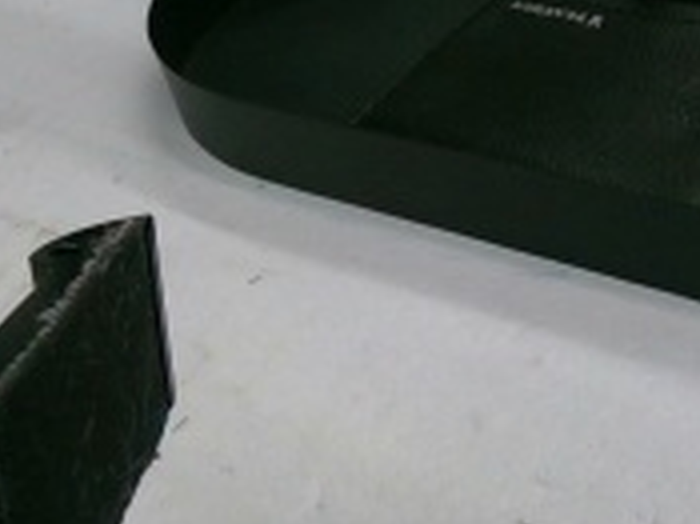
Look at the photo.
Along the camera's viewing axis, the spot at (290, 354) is 0.21 metres out.
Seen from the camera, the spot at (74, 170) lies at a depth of 0.29 metres.
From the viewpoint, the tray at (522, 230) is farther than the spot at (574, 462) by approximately 0.04 metres.
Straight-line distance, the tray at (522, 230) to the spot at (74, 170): 0.15 metres.
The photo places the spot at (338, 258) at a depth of 0.24 metres.
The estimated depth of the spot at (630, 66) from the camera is 0.25 metres.
